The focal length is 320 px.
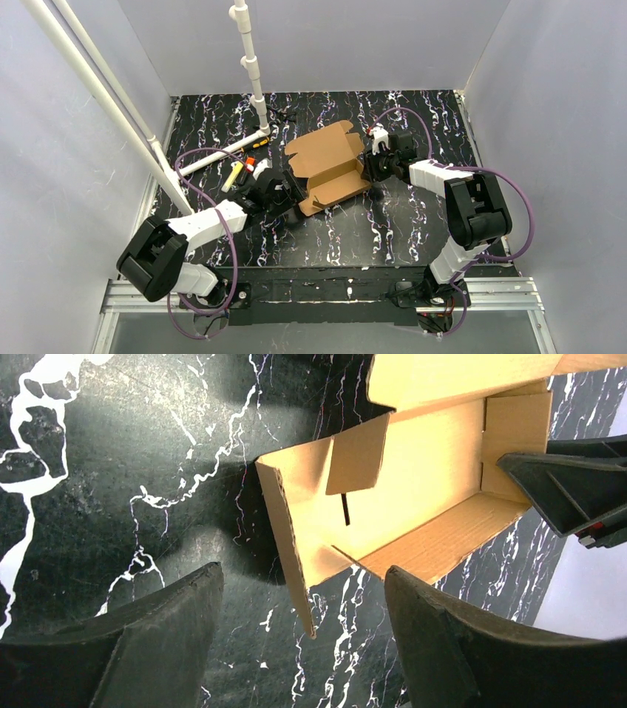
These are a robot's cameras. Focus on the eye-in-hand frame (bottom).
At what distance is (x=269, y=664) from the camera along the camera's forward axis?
0.223m

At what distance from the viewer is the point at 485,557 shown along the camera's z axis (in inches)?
15.06

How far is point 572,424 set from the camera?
423 mm

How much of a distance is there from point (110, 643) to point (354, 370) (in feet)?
0.627

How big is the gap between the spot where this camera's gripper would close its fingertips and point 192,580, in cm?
5.1

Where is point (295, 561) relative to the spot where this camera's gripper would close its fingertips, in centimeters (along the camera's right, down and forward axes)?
(-0.4, -0.3, 1.9)

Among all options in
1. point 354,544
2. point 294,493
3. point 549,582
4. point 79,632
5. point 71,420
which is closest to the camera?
point 79,632

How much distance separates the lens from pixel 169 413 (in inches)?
5.59

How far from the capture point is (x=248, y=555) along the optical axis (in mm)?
188

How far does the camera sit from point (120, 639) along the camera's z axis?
0.070m

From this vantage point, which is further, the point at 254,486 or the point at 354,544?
the point at 354,544

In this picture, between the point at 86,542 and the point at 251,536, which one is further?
the point at 251,536

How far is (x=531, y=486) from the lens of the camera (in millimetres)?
264

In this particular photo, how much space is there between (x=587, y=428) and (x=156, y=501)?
58.7 centimetres

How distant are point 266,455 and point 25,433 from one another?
10.0 centimetres

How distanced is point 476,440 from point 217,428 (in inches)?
9.31

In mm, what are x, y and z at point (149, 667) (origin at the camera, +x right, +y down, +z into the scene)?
(-41, 35, 83)

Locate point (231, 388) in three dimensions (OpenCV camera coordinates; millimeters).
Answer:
(-37, -71, 155)

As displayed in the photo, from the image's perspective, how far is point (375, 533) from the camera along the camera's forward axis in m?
0.241

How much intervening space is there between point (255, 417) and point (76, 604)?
12.3 cm

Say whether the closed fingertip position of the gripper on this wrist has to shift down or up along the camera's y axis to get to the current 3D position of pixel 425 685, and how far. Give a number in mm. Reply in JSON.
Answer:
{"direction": "down", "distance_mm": 31}

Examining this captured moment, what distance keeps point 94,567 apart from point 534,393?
1.054 feet

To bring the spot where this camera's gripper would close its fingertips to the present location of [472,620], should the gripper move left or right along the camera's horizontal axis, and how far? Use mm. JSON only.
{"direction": "right", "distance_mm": 45}

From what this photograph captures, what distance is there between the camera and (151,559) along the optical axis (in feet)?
0.512

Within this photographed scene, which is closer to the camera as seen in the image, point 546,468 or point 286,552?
point 286,552

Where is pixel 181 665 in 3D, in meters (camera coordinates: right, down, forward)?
(-0.041, 0.043, 0.103)

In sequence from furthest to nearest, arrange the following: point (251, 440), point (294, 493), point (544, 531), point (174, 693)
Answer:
1. point (544, 531)
2. point (294, 493)
3. point (251, 440)
4. point (174, 693)
